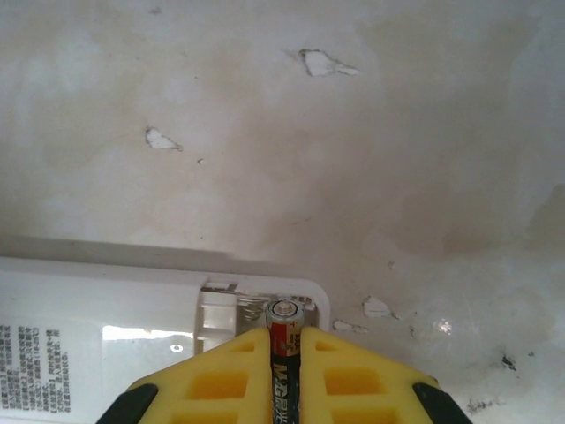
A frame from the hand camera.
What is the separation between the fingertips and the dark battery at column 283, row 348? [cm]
0.5 centimetres
